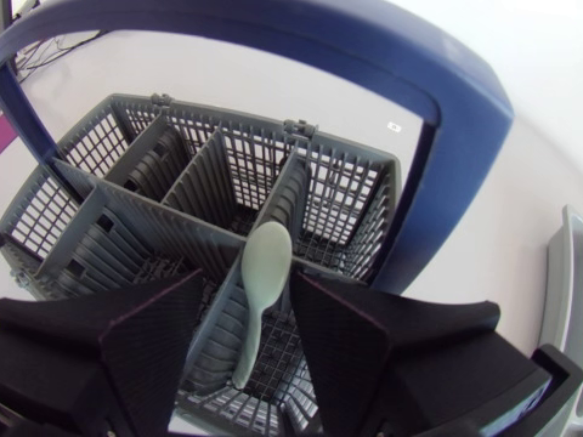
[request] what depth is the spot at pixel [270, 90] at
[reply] 36.3 cm
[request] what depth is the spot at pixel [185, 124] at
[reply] 17.7 cm
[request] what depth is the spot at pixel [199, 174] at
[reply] 16.4 cm
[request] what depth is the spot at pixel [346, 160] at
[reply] 15.5 cm
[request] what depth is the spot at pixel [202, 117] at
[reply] 16.8 cm
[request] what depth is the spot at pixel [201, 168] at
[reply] 16.3 cm
